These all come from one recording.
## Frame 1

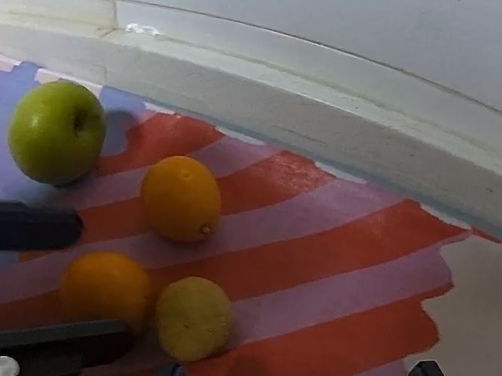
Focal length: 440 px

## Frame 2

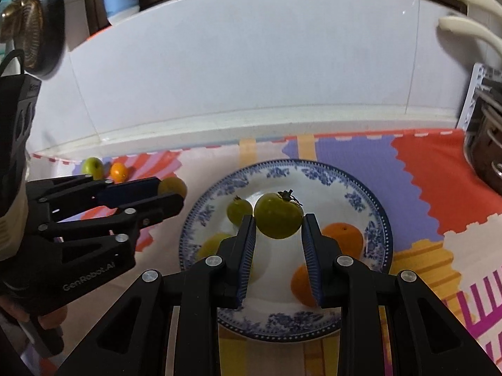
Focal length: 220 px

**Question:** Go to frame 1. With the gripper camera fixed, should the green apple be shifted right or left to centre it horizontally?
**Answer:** right

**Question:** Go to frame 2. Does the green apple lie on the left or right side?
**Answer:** left

